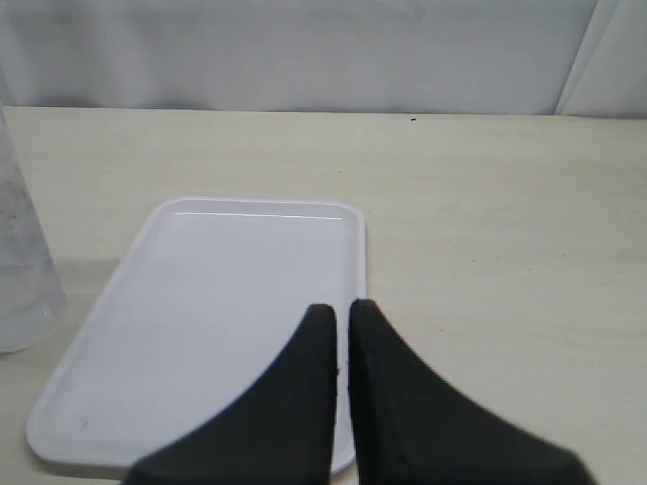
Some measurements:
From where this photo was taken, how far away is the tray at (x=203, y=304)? 384 mm
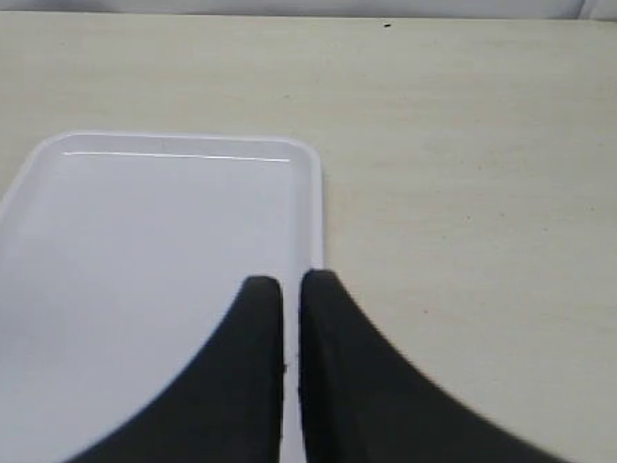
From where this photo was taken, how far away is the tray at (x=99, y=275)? 382 mm
